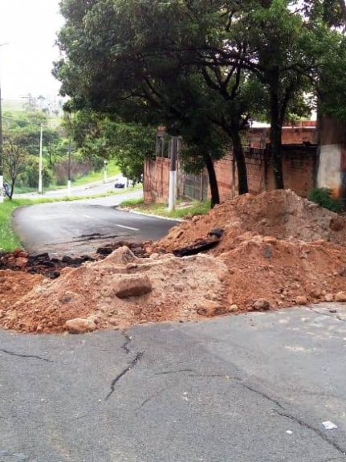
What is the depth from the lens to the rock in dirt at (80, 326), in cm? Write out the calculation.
Edge pixels: (64, 325), (96, 325)
Physical span across the line of sight ≈ 35.9 cm
Span in pixels = 96 - 64 = 32 px
Focal length ≈ 610 px
Distance = focal length * physical span / span in pixels = 610 * 35.9 / 32 = 684.3 cm
